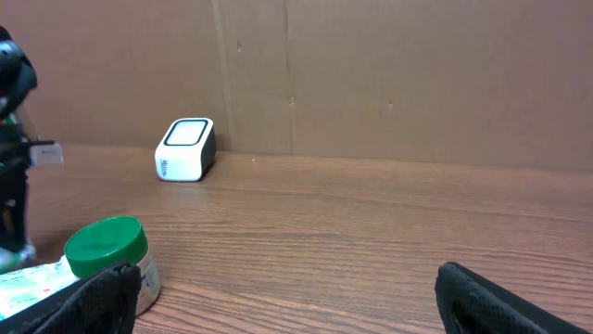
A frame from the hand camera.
which way does the white barcode scanner move in the image to get to the jar, up or down? Format: JSON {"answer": "down"}
Quick one: the white barcode scanner narrower than 3 inches? Format: JSON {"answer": false}
Right or left? Which way must the jar be moved for it to appear horizontally centred in the photo? Format: JSON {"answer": "right"}
